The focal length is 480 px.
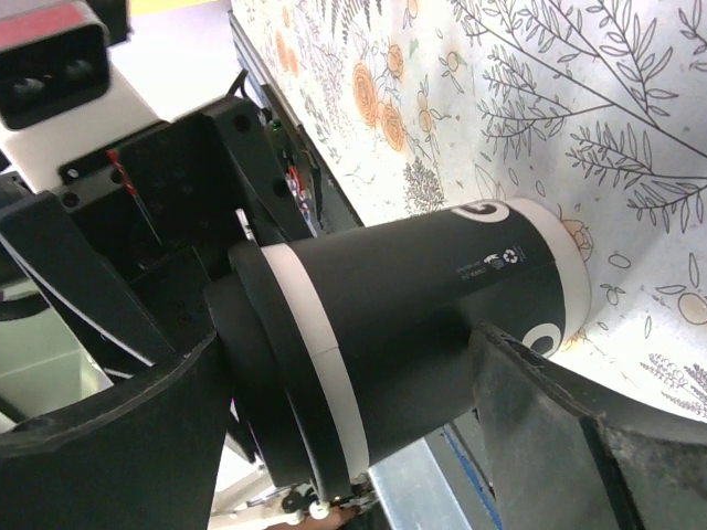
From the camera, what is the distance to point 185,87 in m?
0.765

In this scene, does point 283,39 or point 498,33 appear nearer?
point 498,33

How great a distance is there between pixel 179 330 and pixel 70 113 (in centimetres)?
9.0

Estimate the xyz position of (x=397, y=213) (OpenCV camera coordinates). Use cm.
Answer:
(2.9, -3.4, 31.7)

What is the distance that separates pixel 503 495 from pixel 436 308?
5.0 centimetres

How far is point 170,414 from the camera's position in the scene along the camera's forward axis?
0.299ft

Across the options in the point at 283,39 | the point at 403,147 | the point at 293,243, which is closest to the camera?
the point at 293,243

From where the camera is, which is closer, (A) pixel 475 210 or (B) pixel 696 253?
(B) pixel 696 253

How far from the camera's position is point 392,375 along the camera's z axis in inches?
5.02

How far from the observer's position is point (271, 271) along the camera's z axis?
0.129 metres

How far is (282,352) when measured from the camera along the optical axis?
11.9 cm

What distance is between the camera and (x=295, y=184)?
0.547m

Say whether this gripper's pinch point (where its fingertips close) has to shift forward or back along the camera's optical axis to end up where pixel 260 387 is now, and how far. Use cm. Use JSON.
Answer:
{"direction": "back", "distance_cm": 2.8}

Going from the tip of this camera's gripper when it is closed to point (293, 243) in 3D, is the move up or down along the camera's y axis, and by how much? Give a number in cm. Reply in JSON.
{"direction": "up", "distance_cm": 2.7}

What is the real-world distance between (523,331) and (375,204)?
0.713ft

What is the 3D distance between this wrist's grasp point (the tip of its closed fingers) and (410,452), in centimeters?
36.6

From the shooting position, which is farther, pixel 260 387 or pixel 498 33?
pixel 498 33

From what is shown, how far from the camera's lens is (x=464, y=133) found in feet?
0.690

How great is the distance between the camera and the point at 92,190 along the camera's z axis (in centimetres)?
17.2

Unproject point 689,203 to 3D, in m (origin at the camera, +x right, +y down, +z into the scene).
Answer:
(0.086, -0.016, 0.121)

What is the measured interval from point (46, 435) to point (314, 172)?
43.1cm

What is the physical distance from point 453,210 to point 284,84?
399 millimetres

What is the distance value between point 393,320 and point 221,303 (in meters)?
0.047

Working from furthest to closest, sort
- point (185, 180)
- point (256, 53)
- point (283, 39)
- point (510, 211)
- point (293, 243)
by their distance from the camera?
point (256, 53) > point (283, 39) > point (185, 180) > point (510, 211) > point (293, 243)

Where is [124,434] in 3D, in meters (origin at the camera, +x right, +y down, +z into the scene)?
(-0.036, 0.026, 0.074)

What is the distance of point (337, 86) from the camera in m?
0.352

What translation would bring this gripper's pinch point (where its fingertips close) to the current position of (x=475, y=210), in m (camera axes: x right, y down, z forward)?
(0.042, -0.039, 0.018)
